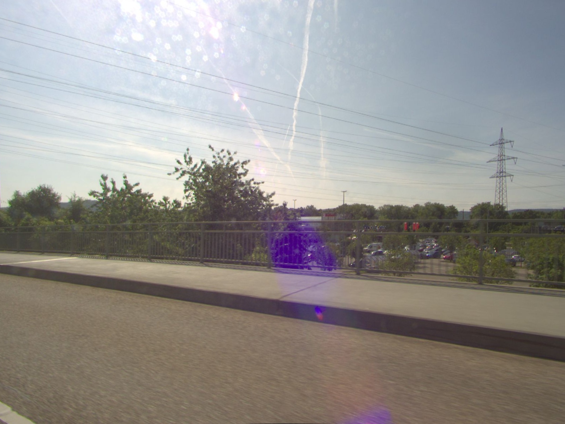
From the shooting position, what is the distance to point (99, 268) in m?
9.76

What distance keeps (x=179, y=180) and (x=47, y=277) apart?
1393 centimetres

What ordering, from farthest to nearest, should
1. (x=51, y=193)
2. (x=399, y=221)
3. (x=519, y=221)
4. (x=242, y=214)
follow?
(x=51, y=193)
(x=242, y=214)
(x=399, y=221)
(x=519, y=221)

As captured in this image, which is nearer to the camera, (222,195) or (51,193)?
(222,195)

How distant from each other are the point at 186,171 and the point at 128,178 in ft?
12.2

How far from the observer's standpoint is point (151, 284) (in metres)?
7.24

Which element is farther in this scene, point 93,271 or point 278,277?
point 93,271

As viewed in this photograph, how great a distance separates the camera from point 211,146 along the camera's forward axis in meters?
21.6

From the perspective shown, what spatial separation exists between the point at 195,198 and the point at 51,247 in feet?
25.9

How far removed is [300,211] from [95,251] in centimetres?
1187

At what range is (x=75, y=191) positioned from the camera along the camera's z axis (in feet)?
75.9

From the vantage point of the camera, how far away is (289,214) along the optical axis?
69.3ft

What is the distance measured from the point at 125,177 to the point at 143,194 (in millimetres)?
1361

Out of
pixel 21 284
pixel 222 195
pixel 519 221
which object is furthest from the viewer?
pixel 222 195

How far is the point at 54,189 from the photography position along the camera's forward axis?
23.3 metres

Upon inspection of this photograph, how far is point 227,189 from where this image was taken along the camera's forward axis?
18291mm

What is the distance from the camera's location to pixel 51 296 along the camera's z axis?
7.21m

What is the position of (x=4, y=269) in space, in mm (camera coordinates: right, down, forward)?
(-8908, 1769, 11098)

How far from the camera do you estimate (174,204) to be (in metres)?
30.6

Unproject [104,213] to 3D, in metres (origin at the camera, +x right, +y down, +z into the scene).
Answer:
(-10.81, 0.10, 21.02)

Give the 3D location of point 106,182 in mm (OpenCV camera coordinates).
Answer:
(-11568, -1855, 22851)

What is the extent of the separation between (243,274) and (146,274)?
2.46 m

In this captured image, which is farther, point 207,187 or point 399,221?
point 207,187
